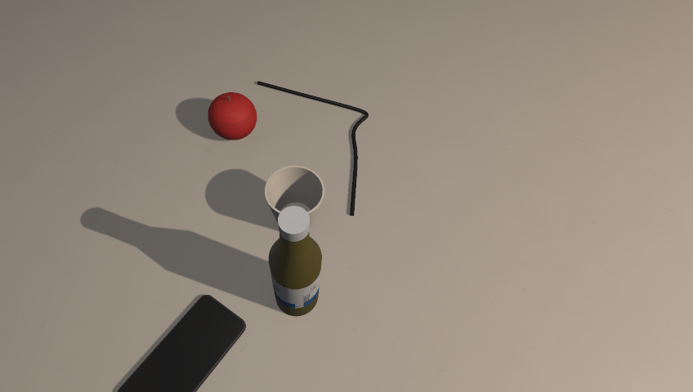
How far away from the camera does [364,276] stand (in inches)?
24.84

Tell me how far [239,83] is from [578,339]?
68.9 centimetres

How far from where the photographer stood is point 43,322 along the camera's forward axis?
562 mm

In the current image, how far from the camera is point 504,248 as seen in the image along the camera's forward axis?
0.673 metres

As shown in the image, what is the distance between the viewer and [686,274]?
0.677 metres

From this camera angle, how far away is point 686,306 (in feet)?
2.133

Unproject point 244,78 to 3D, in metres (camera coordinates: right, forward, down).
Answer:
(-0.189, 0.806, -0.217)

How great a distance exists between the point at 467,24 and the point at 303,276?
2.382 ft

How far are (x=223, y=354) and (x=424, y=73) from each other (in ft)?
2.025

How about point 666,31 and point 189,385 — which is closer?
point 189,385

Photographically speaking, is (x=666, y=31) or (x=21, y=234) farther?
(x=666, y=31)

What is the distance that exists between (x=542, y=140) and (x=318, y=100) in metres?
0.414

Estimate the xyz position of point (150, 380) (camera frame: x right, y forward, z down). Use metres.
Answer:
(-0.239, 0.531, 0.225)

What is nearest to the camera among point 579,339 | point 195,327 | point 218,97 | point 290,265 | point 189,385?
point 290,265

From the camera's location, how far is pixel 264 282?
24.15 inches

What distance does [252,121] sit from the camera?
70.2 centimetres

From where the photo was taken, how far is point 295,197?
66.9 cm
